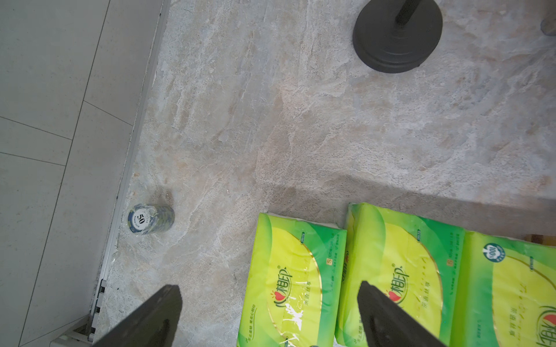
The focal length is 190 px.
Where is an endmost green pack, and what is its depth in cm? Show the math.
Location: (292, 292)
Endpoints: (247, 279), (338, 294)
Size in pixels = sqrt((338 - 247)**2 + (294 - 279)**2) = 92 px
Real size ~ 9.1 cm
Distance from the camera = focal length * real size / size in pixels = 190 * 9.1 / 92 = 18.8 cm
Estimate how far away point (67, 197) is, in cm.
28.4
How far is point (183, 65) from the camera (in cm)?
32.0
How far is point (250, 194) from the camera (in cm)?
27.7
